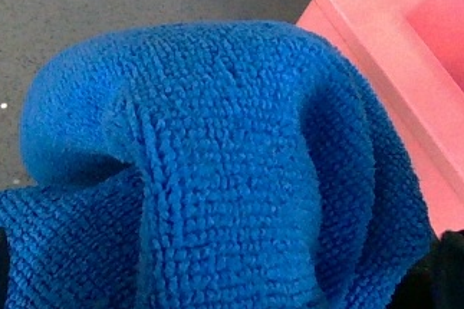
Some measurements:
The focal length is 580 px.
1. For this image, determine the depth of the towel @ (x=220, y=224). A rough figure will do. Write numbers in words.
Nine centimetres.
